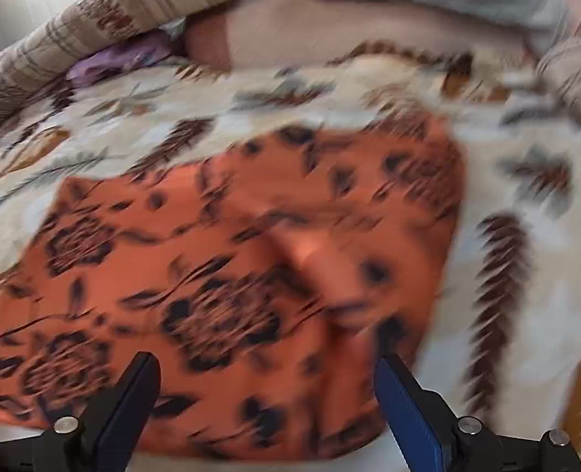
1. Which one is deeper in the image, the spot at 396,370 or the spot at 93,170?
the spot at 93,170
2. How far back from the lens is the spot at 508,144? Answer in metres.
approx. 0.374 metres
3. What's the distance between the spot at 45,39 and the spot at 498,64? Answer in metres.
approx. 0.834 metres
4. Give me the range from the camera to the spot at 293,231. Answer in metres.
approx. 0.206 metres
